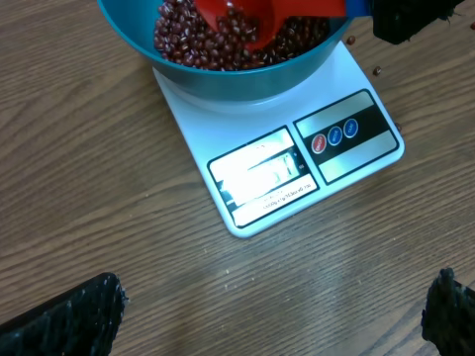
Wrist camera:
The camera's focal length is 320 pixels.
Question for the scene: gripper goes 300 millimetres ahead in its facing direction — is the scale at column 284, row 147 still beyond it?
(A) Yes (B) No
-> (B) No
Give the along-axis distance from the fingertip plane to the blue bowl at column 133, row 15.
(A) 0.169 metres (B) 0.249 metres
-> (A) 0.169 metres
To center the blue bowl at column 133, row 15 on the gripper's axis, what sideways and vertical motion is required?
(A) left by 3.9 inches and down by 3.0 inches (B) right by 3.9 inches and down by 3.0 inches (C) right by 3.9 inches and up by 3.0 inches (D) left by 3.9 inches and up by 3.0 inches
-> (D) left by 3.9 inches and up by 3.0 inches
